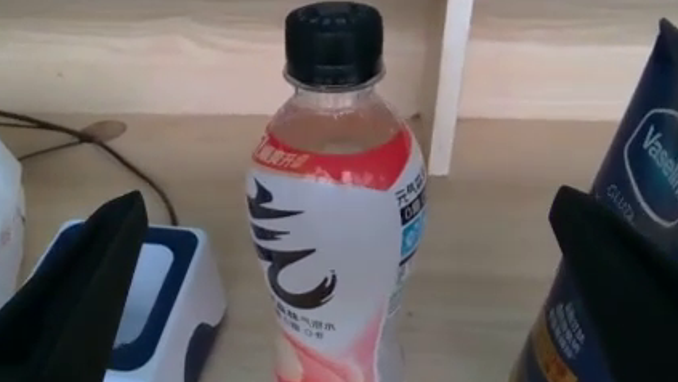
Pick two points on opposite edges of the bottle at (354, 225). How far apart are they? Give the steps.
Actual span ≈ 6.0 cm
Edge pixels: (250, 225), (423, 225)
Span in the image = 423 - 250 = 173 px
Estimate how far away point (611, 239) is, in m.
0.103
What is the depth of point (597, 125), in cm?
50.8
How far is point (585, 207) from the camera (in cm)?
11.2
